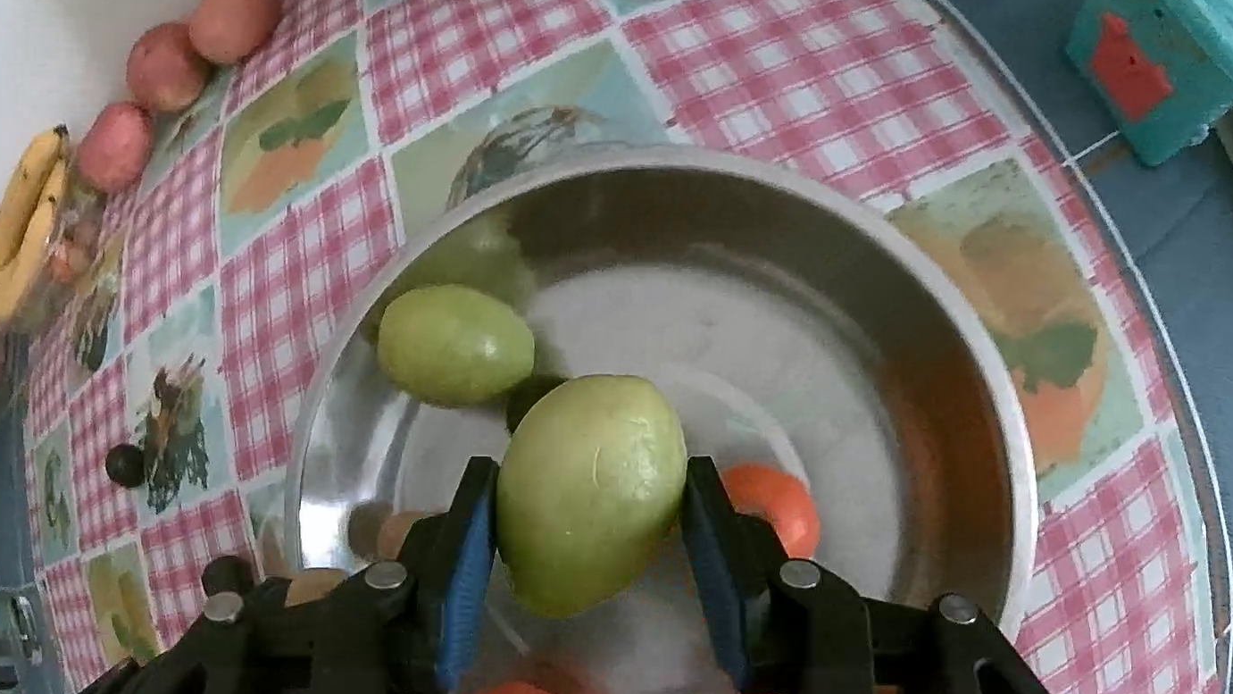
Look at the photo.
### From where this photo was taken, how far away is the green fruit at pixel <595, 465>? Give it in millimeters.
101 mm

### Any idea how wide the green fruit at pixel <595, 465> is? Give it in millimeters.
37 mm

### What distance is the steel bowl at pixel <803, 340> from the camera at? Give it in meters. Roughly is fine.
0.16 m

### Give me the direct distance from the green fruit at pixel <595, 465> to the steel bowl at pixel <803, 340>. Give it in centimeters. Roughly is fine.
9 cm

